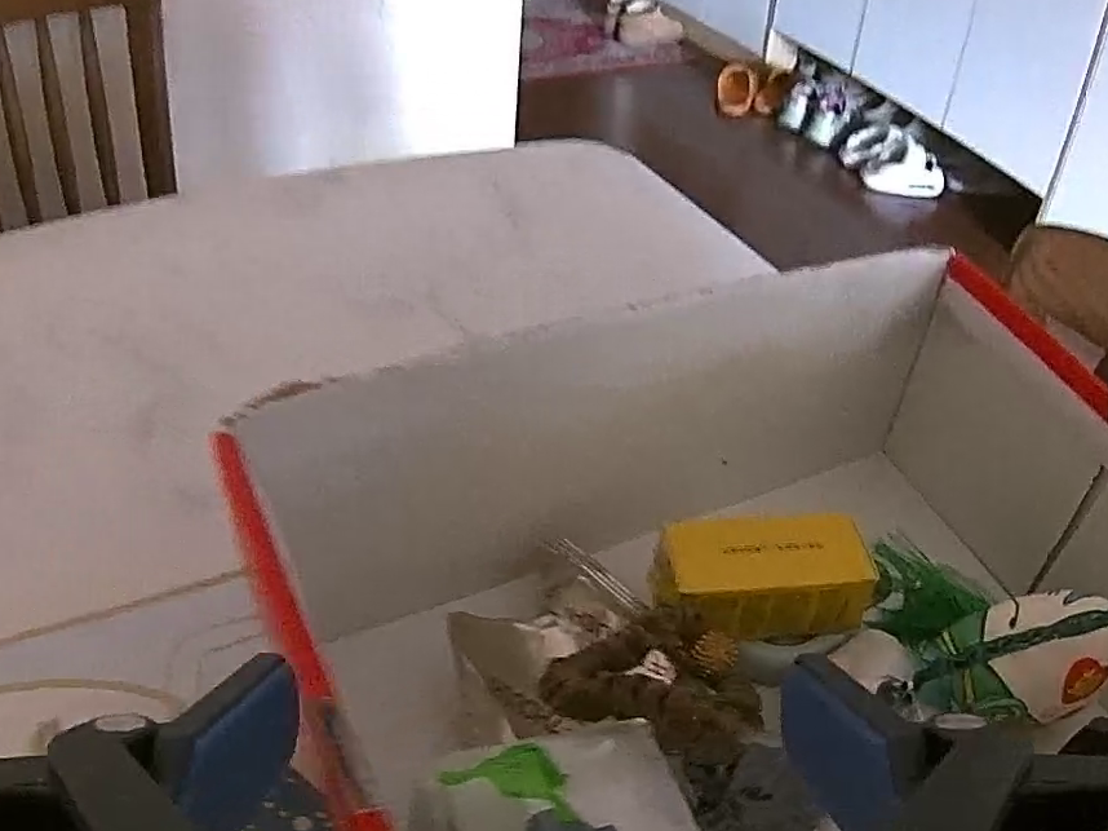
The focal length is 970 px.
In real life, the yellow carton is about 7.6 cm long.
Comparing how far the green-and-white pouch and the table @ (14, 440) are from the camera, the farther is the table.
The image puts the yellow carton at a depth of 30.6 cm.
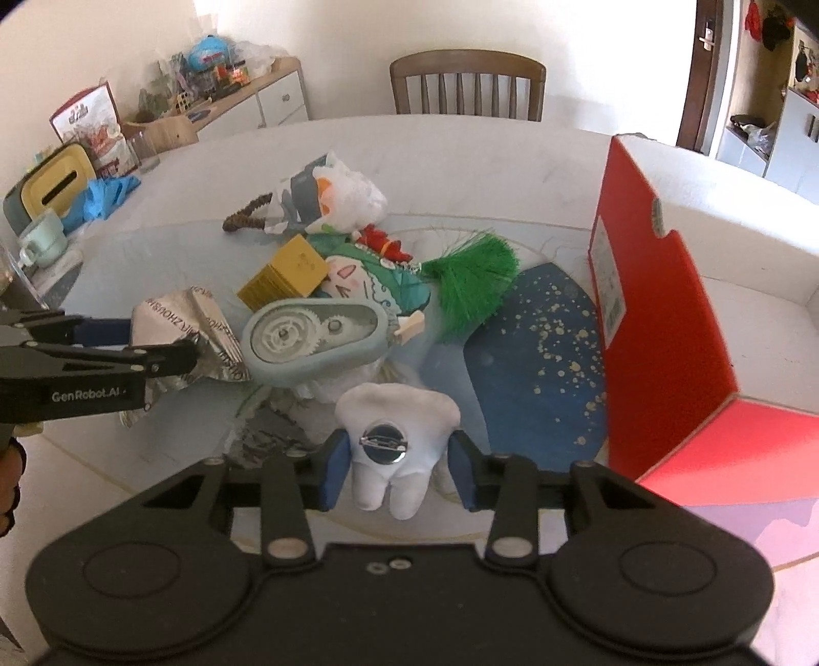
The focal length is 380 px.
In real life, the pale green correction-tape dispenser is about 8.2 cm long.
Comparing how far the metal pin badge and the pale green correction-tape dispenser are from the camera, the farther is the pale green correction-tape dispenser.
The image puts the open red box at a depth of 13.6 cm.
